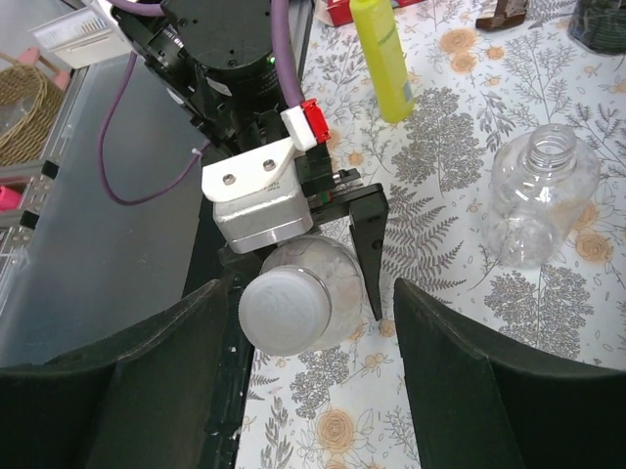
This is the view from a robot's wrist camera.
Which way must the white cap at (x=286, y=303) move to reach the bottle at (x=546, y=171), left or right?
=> Right.
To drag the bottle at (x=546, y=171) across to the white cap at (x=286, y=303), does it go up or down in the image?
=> Down.
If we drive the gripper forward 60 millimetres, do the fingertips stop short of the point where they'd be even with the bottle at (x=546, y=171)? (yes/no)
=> Yes.
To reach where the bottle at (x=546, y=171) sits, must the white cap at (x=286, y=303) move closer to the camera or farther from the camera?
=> Farther.
